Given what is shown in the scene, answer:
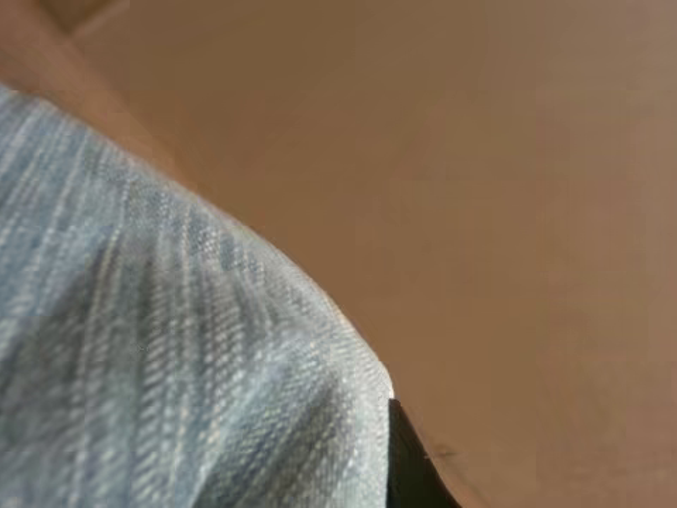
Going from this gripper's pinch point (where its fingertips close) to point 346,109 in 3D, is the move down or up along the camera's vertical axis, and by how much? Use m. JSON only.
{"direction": "up", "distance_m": 0.138}

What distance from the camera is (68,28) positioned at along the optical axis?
285 mm

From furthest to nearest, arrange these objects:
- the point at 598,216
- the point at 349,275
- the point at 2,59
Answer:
the point at 349,275 → the point at 598,216 → the point at 2,59

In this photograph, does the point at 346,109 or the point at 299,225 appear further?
the point at 299,225

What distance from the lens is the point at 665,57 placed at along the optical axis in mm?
281

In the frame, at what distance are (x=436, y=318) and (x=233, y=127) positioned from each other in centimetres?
27.1

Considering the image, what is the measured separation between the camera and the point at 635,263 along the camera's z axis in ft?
1.252

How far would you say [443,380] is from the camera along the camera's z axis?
0.532m

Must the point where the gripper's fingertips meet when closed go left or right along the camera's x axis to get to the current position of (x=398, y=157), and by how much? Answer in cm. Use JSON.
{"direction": "right", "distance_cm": 4.3}

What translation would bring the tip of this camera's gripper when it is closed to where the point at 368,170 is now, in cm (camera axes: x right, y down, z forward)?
(2.1, -10.0, 26.8)

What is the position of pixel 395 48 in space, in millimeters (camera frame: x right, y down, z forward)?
(37, -132, 293)

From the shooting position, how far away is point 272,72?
1.051 feet

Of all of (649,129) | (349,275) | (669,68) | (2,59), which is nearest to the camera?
(2,59)

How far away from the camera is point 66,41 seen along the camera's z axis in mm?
283

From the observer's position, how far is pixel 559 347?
0.468 meters

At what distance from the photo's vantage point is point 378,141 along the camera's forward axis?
1.125 ft

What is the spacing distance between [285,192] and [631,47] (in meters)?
0.269

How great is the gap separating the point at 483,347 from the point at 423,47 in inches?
12.73

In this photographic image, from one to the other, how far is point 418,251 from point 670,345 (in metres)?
0.271

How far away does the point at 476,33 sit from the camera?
11.03 inches

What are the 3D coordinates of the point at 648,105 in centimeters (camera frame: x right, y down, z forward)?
(20.9, -10.1, 29.8)

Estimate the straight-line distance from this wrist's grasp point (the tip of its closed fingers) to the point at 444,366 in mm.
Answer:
448

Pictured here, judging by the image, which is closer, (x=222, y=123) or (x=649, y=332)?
(x=222, y=123)

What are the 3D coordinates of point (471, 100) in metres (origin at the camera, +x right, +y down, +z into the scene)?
(0.091, -0.105, 0.309)

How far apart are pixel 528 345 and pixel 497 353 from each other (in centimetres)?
3.4

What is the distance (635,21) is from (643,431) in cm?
46.8

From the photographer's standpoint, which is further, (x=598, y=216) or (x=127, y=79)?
(x=598, y=216)
